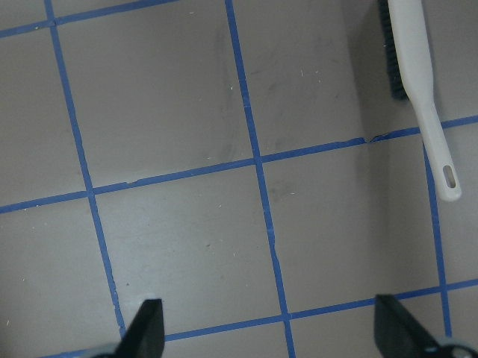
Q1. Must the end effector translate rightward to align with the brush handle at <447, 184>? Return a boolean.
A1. true

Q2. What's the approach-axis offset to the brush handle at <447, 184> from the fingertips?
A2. approx. 10.0 inches

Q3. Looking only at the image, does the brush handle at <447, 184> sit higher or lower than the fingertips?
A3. higher

